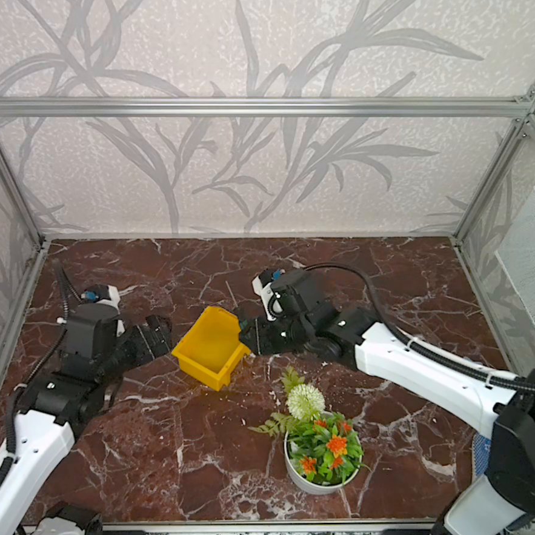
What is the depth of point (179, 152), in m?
1.08
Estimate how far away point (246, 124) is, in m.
1.03
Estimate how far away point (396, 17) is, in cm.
85.3
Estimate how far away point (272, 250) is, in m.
1.22
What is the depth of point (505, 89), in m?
0.96
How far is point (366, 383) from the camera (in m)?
0.96
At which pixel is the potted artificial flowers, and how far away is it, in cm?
(324, 447), 68.5 cm
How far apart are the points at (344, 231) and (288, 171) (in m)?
0.27
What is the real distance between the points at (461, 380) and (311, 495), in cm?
44.0
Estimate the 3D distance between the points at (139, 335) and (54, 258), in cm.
61.2
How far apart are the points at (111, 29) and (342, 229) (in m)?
0.77
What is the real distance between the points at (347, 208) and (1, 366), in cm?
94.7
